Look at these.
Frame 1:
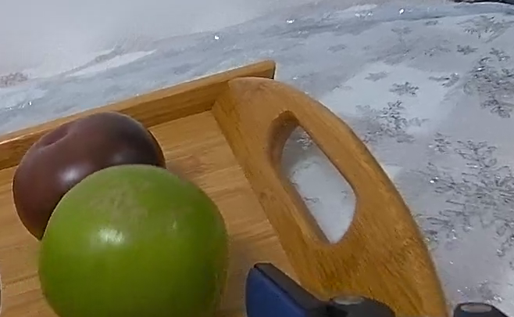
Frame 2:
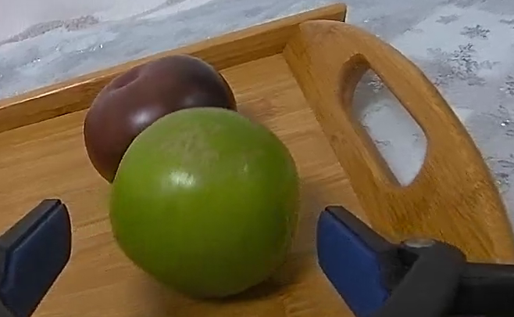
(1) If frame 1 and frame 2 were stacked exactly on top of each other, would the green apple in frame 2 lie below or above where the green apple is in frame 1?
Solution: above
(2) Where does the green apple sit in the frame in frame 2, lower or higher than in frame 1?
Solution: higher
